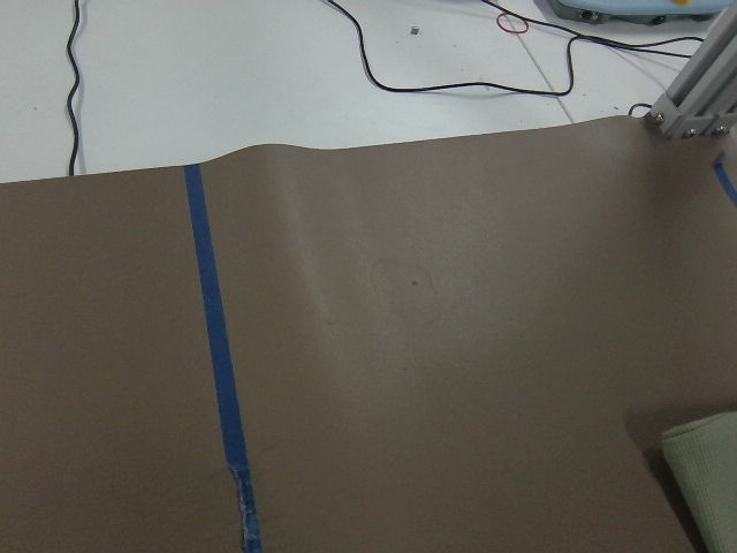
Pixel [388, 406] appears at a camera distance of 289 millimetres.
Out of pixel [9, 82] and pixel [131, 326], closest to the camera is pixel [131, 326].
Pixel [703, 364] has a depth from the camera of 332 millimetres.
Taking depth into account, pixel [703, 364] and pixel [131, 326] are 340 millimetres apart.
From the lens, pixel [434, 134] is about 558 millimetres away.
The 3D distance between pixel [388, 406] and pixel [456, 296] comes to 84 millimetres.
